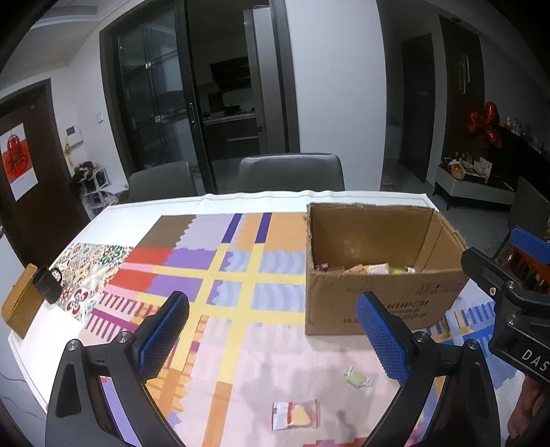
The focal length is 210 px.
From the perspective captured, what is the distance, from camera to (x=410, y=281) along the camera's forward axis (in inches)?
7.66

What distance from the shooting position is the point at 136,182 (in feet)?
2.747

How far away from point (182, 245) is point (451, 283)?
569 millimetres

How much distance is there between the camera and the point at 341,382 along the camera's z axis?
0.763ft

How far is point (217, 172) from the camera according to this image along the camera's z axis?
2.942 m

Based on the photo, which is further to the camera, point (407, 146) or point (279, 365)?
point (407, 146)

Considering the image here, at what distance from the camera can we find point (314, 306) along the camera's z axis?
0.797 ft

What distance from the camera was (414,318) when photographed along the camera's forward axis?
0.243 m

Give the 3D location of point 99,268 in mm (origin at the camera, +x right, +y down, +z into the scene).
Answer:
(-520, 105, 475)

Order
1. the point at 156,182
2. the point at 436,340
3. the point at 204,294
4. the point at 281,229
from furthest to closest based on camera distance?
the point at 156,182
the point at 281,229
the point at 204,294
the point at 436,340

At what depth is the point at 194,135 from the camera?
1.408 meters

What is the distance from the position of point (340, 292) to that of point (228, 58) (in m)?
3.674

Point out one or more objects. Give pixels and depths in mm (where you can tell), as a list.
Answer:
- open cardboard box (385, 302)
- small green wrapped candy (358, 378): 225 mm
- black cup (48, 285)

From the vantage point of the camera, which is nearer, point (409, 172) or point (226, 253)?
point (226, 253)

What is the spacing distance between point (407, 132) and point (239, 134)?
2.696m

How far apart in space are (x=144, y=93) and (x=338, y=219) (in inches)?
72.13

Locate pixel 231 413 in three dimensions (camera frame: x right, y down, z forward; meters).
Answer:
(-0.056, 0.246, 0.208)

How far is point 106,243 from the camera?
0.580 metres
